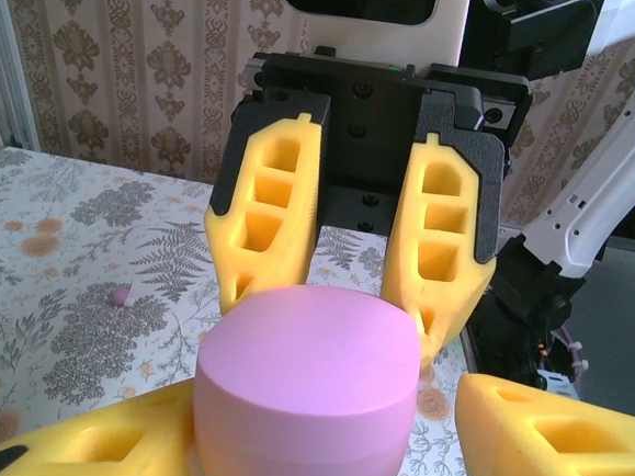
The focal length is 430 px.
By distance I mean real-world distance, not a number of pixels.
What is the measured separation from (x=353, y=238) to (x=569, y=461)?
0.603 m

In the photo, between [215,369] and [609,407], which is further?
[609,407]

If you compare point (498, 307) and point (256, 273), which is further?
point (498, 307)

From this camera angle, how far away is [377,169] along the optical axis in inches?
6.08

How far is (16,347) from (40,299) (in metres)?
0.062

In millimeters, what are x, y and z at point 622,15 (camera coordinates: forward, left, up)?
(236, -174, 127)

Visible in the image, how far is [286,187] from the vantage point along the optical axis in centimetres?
11.7

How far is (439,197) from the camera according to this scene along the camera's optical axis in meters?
0.114

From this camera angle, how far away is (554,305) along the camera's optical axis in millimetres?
415

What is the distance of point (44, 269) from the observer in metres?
0.501

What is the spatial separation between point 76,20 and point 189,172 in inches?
10.90

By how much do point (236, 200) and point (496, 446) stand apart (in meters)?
0.081

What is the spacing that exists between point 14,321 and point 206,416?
47.7 centimetres

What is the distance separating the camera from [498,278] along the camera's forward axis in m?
0.462

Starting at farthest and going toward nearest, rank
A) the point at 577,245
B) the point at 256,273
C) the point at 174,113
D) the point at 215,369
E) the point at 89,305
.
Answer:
the point at 174,113 → the point at 89,305 → the point at 577,245 → the point at 256,273 → the point at 215,369

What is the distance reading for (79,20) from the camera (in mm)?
638

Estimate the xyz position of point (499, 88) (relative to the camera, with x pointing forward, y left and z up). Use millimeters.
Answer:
(137, -60, 49)

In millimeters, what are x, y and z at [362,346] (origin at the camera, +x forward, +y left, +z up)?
(75, -8, -19)

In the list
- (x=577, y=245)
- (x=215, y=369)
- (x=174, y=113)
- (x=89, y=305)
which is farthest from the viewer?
(x=174, y=113)

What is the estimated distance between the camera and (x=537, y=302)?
42.2 centimetres

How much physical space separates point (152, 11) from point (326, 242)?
0.419 m

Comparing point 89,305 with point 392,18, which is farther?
point 89,305

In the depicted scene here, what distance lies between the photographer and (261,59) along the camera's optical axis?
0.146 metres
